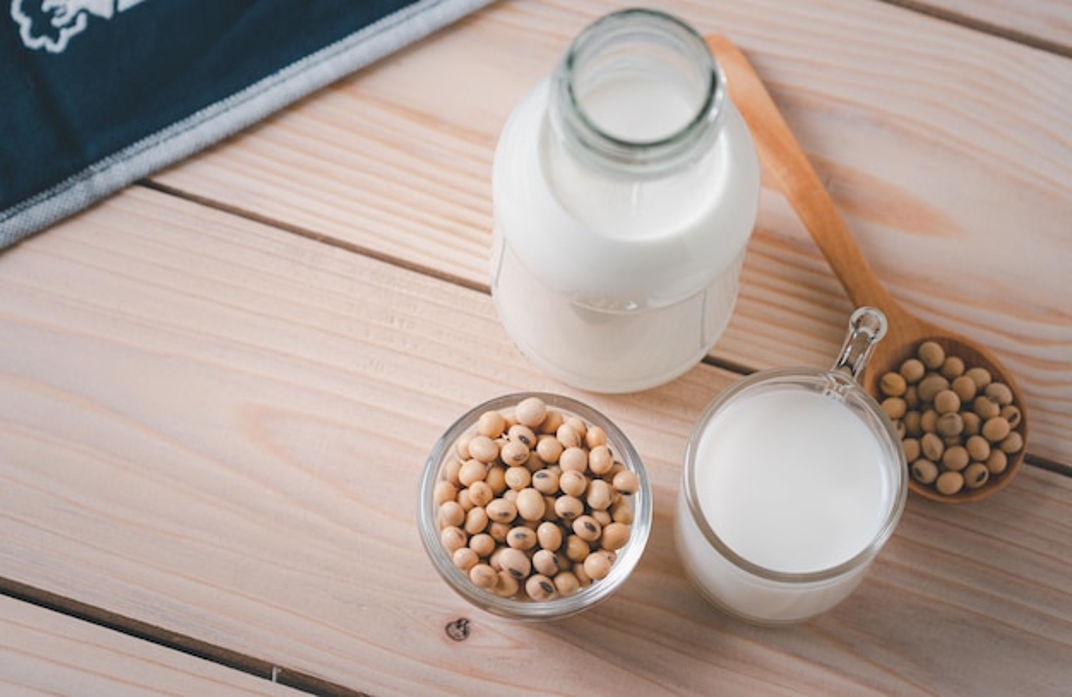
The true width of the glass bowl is 0.073 m.
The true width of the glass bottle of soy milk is 0.074 m.
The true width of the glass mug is 0.068 m.
